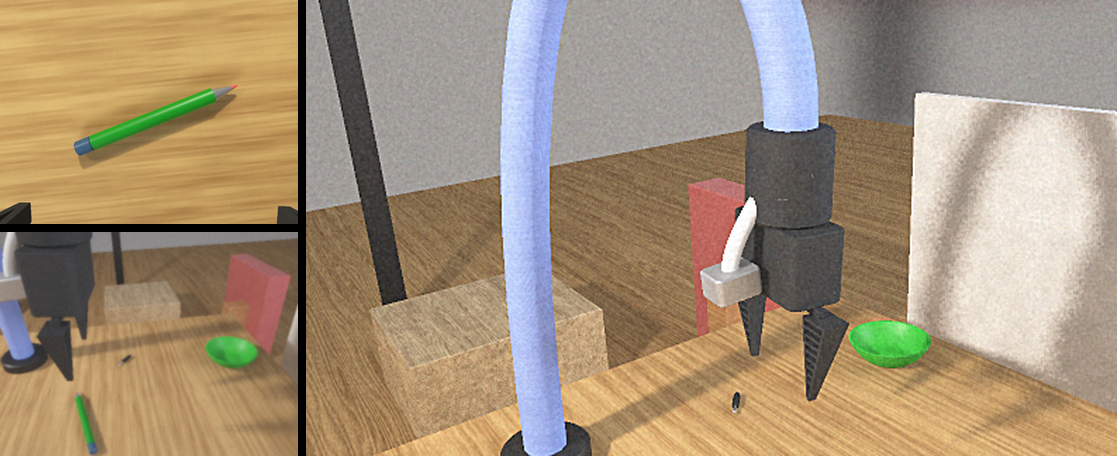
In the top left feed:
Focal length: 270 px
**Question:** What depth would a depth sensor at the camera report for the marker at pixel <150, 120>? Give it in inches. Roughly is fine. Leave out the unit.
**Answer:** 8

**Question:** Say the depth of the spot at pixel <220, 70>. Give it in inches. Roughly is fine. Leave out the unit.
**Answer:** 8

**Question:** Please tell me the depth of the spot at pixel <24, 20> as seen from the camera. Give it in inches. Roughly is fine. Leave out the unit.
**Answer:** 8

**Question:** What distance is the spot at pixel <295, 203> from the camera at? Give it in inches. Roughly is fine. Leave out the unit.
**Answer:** 9

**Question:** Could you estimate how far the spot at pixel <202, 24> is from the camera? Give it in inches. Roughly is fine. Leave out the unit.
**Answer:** 8

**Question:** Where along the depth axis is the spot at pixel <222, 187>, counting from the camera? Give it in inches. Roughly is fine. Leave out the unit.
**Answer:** 9

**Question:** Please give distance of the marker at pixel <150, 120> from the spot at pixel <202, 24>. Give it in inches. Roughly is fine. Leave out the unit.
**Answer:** 3

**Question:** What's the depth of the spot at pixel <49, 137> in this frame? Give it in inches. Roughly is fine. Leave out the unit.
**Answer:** 9

